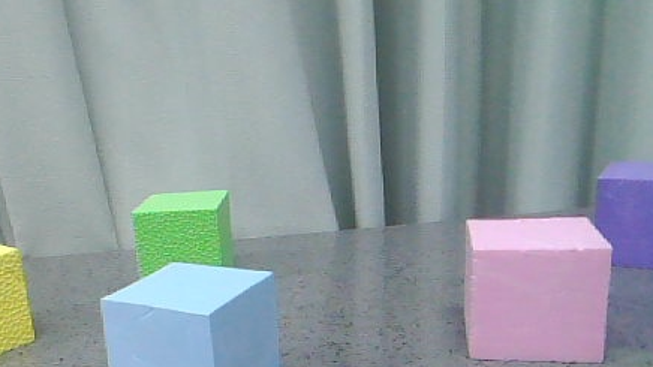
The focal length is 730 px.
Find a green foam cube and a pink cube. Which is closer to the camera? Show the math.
Green foam cube: at (177, 226), depth ≈ 50.7 cm
Pink cube: at (536, 271), depth ≈ 35.9 cm
Compare the depths: 35.9 < 50.7
Closer: pink cube
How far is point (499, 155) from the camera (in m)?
0.674
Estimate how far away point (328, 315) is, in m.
0.459
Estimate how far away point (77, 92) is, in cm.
60.3
